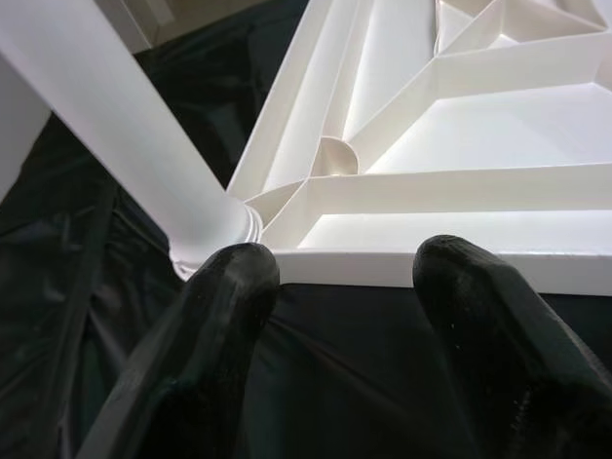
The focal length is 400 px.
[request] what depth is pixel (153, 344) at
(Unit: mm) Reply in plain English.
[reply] It's about 61 mm away.
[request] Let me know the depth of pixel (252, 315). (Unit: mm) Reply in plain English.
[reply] About 77 mm.
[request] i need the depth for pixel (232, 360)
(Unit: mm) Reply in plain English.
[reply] Close to 67 mm.
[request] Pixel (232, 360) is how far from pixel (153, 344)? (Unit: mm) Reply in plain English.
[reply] About 13 mm.
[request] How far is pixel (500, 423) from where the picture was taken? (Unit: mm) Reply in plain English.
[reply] Its depth is about 64 mm.
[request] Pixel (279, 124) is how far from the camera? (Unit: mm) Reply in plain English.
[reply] Approximately 231 mm.
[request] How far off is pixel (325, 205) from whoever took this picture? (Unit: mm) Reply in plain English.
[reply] Its depth is about 188 mm.
